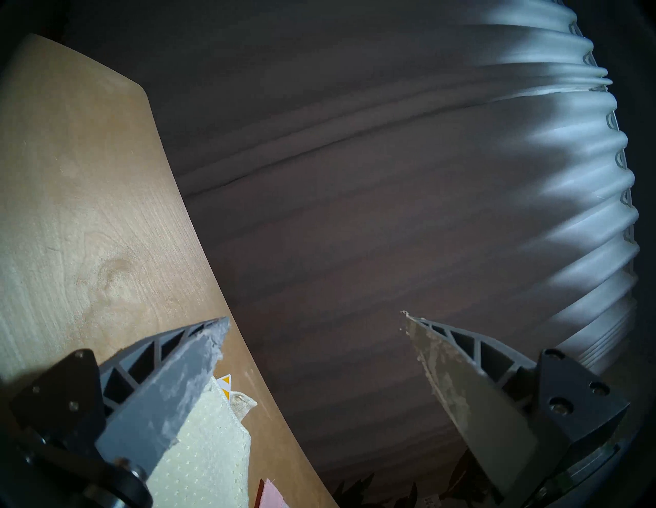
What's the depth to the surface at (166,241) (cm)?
~30.5 cm
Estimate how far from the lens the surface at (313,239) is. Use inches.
~37.4 in
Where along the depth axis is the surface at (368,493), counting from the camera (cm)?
~120.7 cm
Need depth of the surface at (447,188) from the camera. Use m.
~0.941 m
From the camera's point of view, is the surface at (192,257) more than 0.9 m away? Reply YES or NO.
NO
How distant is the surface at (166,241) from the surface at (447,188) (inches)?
~38.0 in
